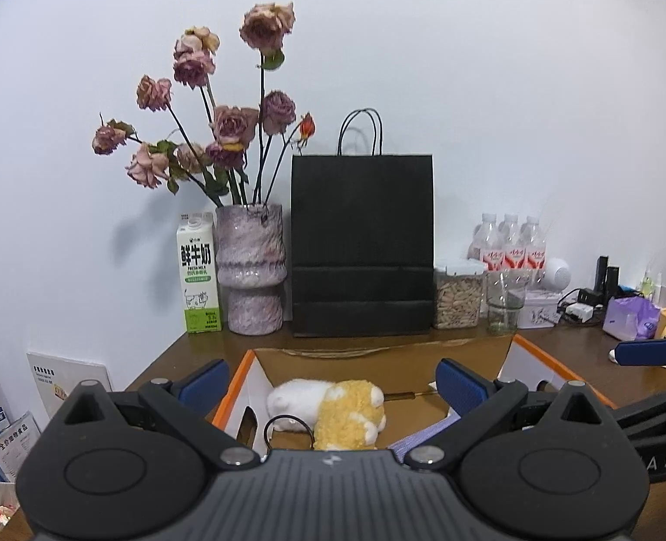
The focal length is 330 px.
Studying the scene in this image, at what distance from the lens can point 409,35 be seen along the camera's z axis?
1.945ft

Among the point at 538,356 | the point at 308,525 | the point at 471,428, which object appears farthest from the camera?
the point at 538,356

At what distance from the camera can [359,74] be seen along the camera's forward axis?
2.015ft

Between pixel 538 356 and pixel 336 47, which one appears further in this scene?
pixel 336 47

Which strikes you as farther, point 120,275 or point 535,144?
point 120,275

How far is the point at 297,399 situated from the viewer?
0.967 ft

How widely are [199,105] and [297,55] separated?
9.73 inches

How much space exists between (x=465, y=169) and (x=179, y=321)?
2.437 ft

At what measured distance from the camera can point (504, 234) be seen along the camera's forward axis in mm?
653

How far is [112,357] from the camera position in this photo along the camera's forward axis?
72.6 cm

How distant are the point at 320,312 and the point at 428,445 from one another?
1.711ft

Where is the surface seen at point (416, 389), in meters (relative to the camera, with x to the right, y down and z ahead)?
(0.102, 0.145, 0.371)

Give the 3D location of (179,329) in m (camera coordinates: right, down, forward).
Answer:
(-0.368, 0.140, 0.710)

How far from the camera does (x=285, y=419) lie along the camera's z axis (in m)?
0.265

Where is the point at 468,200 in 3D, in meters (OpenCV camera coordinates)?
(0.300, -0.156, 0.663)

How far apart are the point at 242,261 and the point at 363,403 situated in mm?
361

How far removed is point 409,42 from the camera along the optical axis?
59.7cm

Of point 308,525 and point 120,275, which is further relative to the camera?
point 120,275

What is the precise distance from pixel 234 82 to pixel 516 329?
793 millimetres

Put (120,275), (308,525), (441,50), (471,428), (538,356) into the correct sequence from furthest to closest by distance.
(120,275) → (441,50) → (538,356) → (471,428) → (308,525)

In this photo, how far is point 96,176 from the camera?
645mm

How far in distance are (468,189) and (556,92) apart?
0.413m

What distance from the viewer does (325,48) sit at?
602 mm
